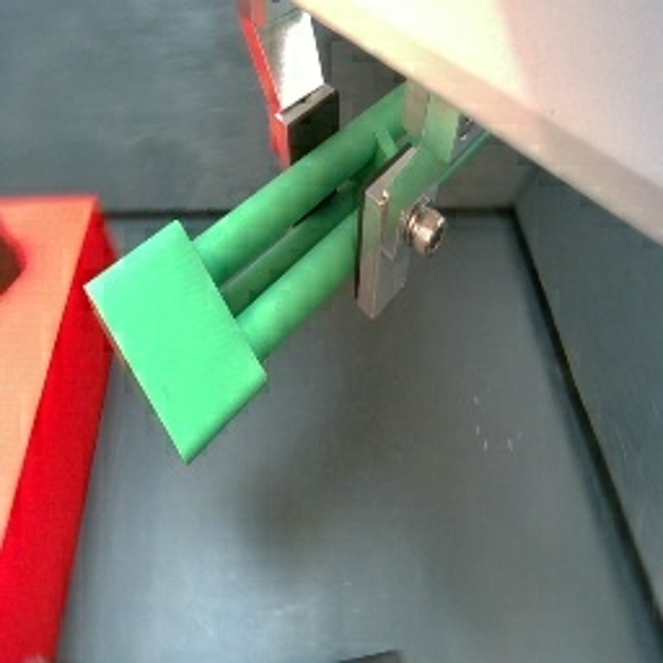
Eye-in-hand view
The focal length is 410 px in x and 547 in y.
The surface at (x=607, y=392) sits 209 mm from the camera.
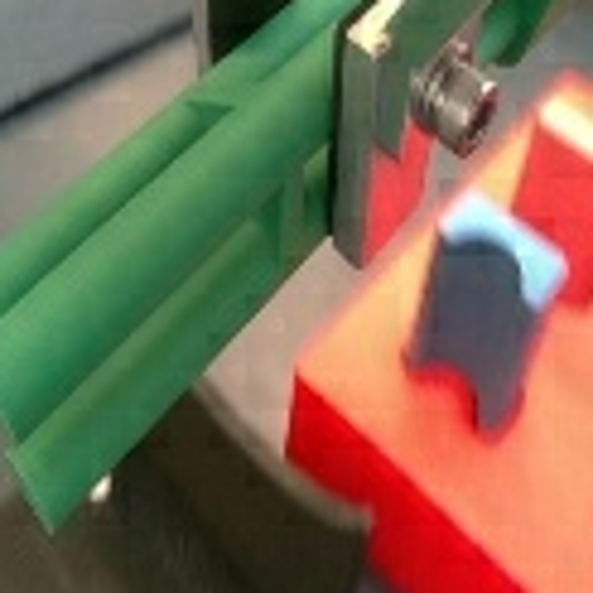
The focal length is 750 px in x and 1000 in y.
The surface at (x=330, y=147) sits 134 mm from the camera.
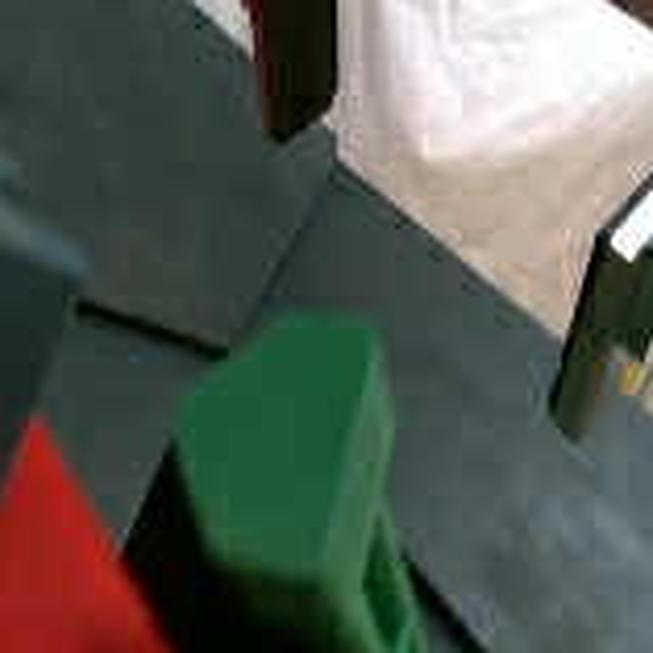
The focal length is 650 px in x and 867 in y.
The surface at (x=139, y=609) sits 149 mm from the camera.
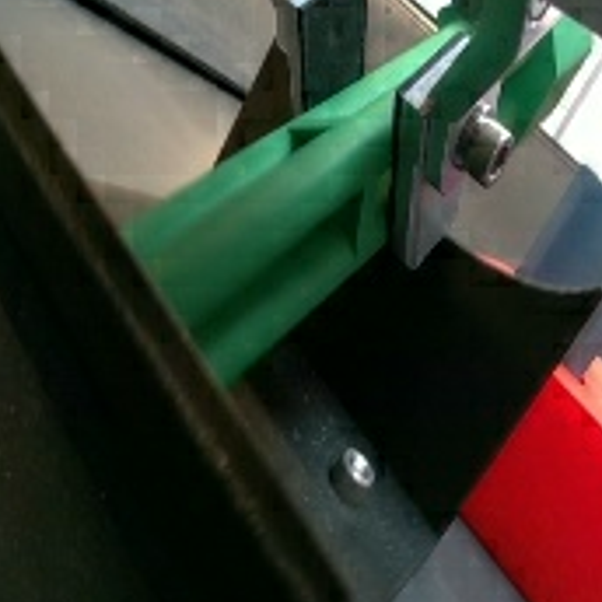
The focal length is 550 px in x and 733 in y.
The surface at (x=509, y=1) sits 99 mm from the camera.
